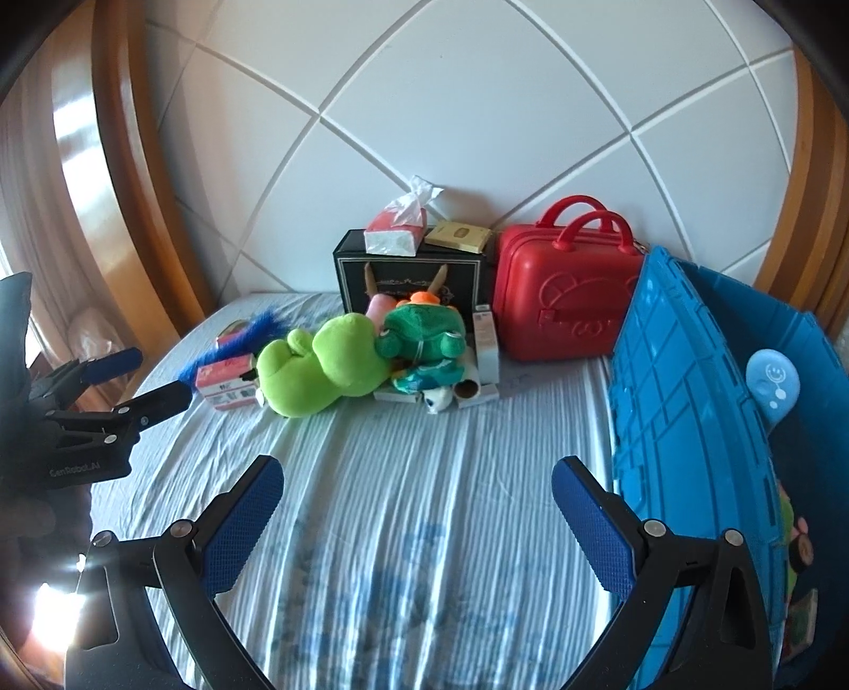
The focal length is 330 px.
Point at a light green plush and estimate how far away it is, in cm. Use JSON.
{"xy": [305, 372], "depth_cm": 44.5}
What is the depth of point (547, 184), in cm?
51.9
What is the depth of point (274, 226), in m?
0.677
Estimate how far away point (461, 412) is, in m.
0.525
